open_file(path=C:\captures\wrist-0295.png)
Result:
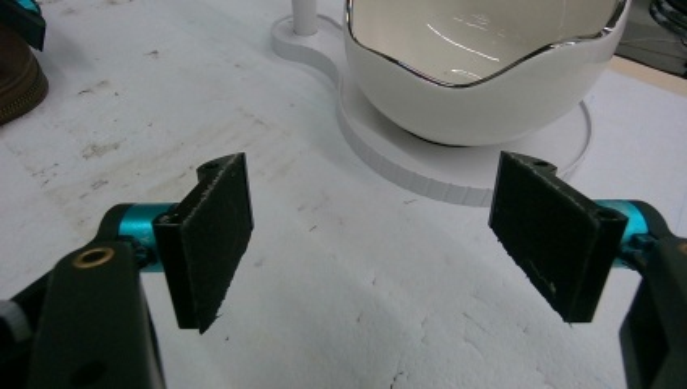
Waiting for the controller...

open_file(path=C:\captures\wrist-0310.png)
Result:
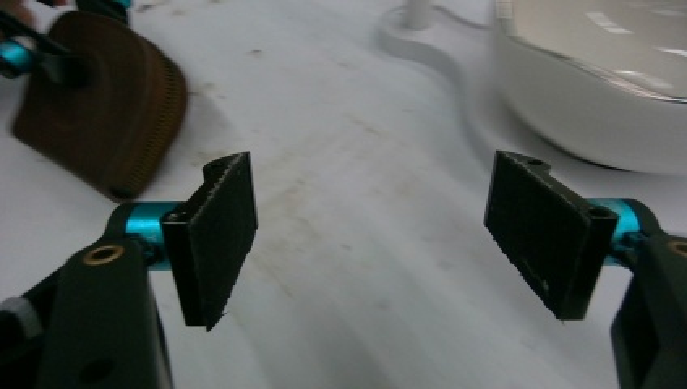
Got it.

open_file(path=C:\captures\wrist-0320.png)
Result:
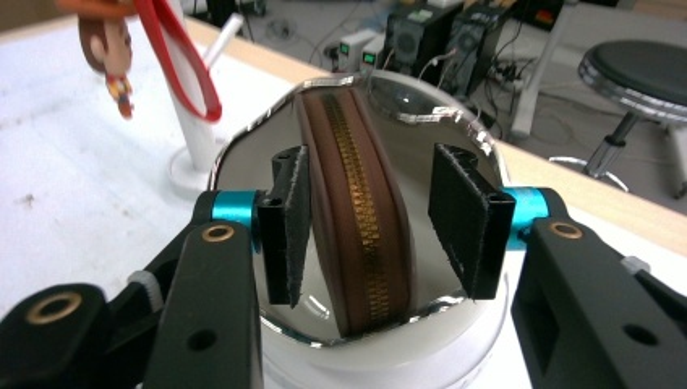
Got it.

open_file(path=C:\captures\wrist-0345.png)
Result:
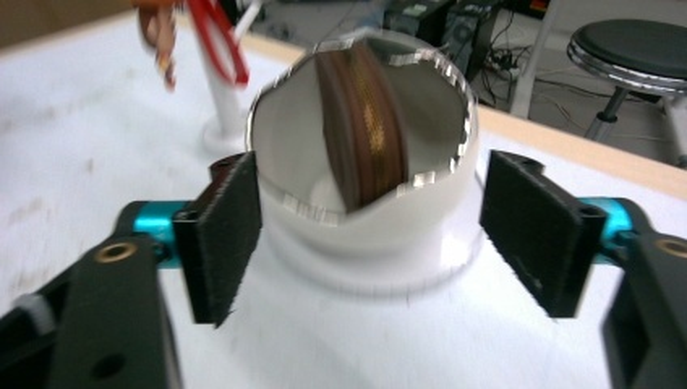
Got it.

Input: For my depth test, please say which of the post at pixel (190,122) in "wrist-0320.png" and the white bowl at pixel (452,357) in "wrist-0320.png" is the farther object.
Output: The post.
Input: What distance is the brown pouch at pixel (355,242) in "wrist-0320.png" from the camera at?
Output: 110 mm.
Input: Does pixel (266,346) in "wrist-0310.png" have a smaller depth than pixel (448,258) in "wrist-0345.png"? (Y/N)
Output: Y.
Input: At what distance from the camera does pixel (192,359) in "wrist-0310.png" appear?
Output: 138 mm.
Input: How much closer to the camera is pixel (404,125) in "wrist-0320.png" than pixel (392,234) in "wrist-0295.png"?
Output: 33 mm.
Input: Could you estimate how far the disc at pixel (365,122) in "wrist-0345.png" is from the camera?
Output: 158 mm.
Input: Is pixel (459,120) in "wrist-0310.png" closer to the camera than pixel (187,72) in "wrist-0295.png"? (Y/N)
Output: Y.
